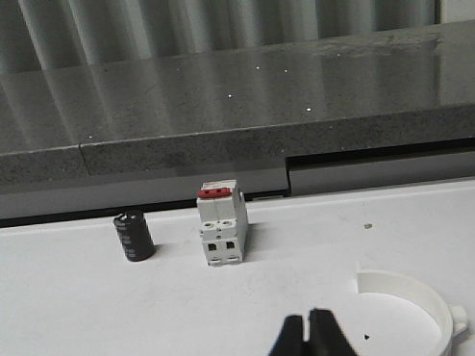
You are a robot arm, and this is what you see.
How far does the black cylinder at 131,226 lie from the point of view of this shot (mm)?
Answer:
477 mm.
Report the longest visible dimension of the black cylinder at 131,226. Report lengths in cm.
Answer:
5.2 cm.
